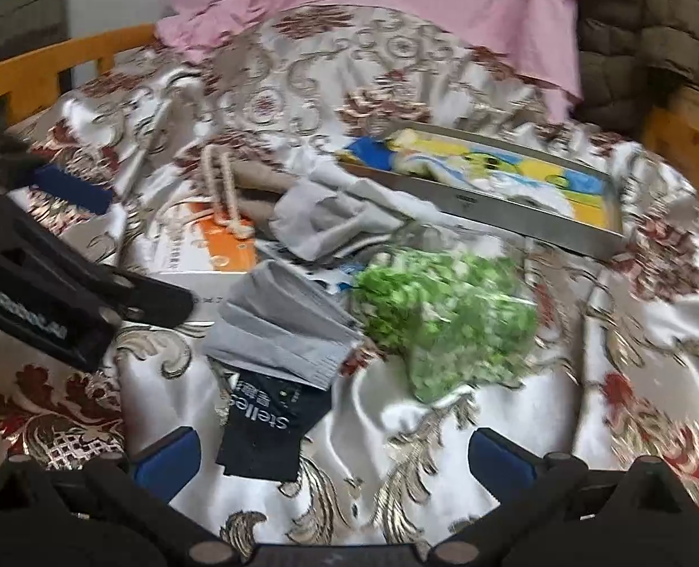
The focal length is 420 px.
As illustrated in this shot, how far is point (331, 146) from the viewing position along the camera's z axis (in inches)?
25.02

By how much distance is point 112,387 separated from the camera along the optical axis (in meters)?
0.22

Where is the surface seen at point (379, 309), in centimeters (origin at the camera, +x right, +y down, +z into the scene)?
(2.2, 1.8, 30.4)

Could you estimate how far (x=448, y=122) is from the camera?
673 millimetres

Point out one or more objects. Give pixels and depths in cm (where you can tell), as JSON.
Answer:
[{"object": "black packet", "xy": [268, 428], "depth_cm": 24.3}, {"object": "brown quilted coat", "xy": [697, 33]}]

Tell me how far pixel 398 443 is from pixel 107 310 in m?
0.19

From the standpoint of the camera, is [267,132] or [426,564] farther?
[267,132]

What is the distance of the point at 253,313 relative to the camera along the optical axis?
0.838 feet

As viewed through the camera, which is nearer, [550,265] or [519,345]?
[519,345]

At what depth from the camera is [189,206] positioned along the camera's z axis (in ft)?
1.18

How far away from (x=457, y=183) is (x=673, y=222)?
27.7 cm

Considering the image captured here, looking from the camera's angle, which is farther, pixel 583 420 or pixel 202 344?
pixel 202 344

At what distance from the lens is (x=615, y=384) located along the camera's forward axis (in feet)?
0.76

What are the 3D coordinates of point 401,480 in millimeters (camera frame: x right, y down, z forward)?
(31, 114, 224)

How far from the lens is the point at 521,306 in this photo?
0.27 m

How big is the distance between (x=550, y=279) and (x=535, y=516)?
0.35m

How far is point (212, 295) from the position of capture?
289 mm

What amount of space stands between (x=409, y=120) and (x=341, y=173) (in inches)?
16.43
